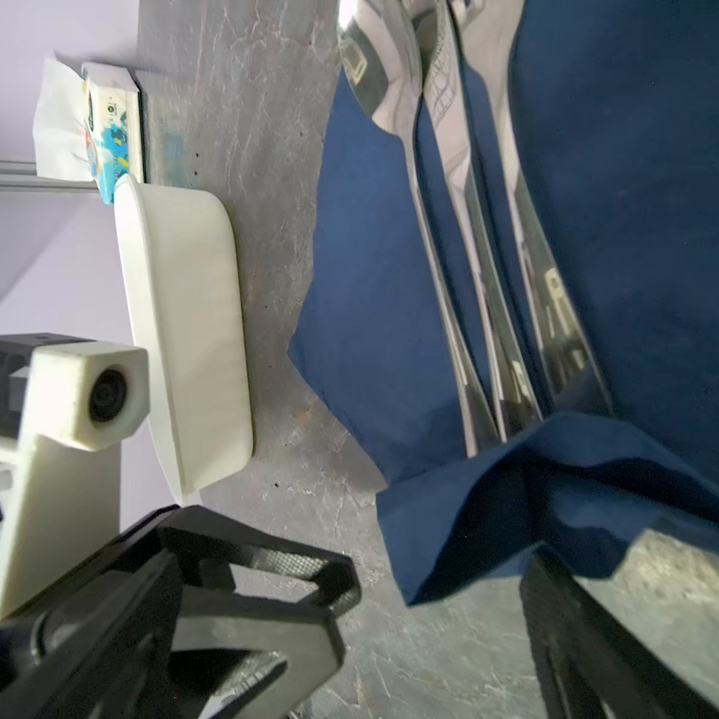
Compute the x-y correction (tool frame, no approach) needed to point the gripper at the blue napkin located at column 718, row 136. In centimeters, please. right by 7.1 cm, then up by 8.6 cm
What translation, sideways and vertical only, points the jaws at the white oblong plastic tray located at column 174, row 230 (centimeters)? left by 11.6 cm, then up by 2.9 cm
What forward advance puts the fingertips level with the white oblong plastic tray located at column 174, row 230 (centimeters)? 21.7 cm
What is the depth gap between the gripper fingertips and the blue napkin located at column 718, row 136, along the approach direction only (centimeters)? 2.3 cm
